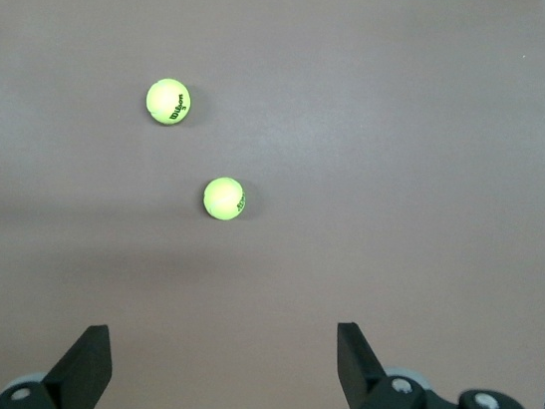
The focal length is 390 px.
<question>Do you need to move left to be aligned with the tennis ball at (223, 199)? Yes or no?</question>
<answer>yes</answer>
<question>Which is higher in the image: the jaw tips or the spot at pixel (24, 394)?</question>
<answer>the jaw tips</answer>
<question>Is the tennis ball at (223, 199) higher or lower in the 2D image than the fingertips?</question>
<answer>higher</answer>
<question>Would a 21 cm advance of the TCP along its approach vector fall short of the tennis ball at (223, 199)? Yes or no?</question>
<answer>yes</answer>
